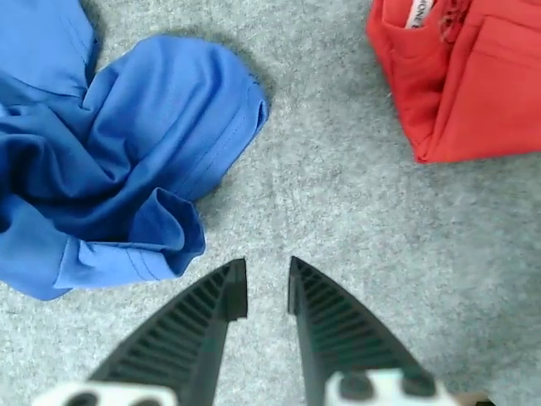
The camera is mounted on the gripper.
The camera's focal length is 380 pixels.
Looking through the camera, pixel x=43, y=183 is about 0.226m away.
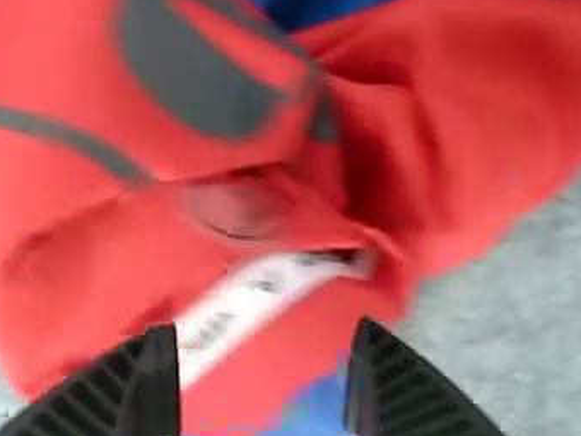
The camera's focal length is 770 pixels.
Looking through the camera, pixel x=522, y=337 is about 0.220m away.
